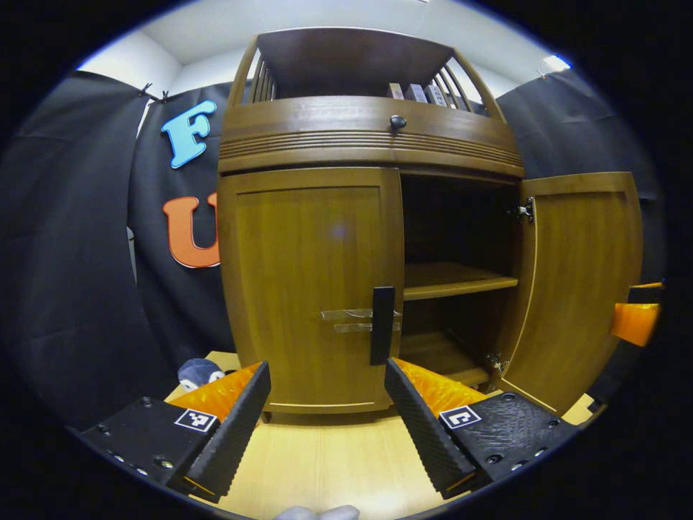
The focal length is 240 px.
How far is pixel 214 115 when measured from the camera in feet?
2.04

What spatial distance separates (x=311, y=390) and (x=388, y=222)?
34.6cm

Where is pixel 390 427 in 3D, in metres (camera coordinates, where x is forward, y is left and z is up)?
(0.365, -0.103, -0.404)

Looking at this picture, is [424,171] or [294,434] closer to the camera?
[424,171]

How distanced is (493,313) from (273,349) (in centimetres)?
45.8

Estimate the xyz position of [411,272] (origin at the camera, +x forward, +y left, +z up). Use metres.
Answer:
(0.483, -0.141, -0.030)

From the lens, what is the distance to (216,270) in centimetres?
69.7

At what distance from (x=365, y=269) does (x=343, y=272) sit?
3.0 cm

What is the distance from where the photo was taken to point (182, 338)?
69.7 cm

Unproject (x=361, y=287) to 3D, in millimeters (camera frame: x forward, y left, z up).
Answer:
(318, -21, -43)

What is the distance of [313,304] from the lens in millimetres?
318

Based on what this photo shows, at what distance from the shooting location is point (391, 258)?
0.31 metres

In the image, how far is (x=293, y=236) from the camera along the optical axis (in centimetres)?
29.9

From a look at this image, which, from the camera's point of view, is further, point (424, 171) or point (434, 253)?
point (434, 253)

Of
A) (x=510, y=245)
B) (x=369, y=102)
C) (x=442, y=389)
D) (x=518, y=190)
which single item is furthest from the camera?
(x=510, y=245)

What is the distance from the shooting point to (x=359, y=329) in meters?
0.33

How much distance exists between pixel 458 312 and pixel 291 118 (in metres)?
0.67

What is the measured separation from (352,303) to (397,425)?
353 mm

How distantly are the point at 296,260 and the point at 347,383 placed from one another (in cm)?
25.5

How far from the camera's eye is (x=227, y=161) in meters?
0.27

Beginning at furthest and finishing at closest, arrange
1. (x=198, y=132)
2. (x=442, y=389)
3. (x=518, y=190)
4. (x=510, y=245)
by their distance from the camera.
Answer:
(x=198, y=132) → (x=510, y=245) → (x=518, y=190) → (x=442, y=389)

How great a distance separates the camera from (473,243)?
51.2 cm
